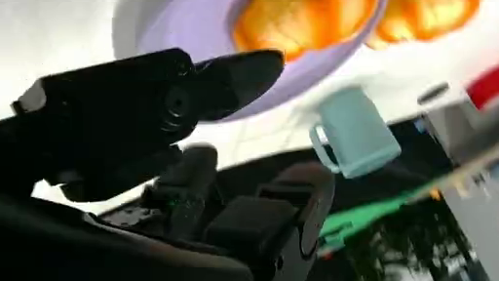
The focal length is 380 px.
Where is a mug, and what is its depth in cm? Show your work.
Location: (362, 141)
Opposite edges: (318, 155), (379, 116)
Size in the image = √((379 − 318)² + (155 − 116)²) = 72 px
Physical size ≈ 8.8 cm
Distance = focal length × physical size ÷ size in the image = 380 × 8.8 ÷ 72 = 46.4 cm
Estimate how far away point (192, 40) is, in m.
0.268
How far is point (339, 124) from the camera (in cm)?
46.8
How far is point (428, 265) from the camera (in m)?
3.745
